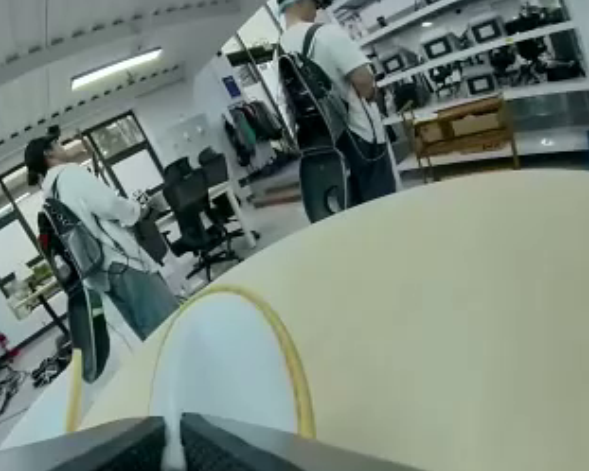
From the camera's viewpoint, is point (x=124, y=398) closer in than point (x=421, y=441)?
no
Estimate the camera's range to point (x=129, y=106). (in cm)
Somewhere near 405.9 centimetres.
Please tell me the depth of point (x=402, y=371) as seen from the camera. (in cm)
Around 27.8 centimetres.
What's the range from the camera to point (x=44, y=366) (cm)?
Looks like 179.9 centimetres.
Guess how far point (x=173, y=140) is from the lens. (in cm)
That's 441.3 centimetres.
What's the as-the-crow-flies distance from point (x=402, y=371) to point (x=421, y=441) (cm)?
Somewhere around 7.7 centimetres.
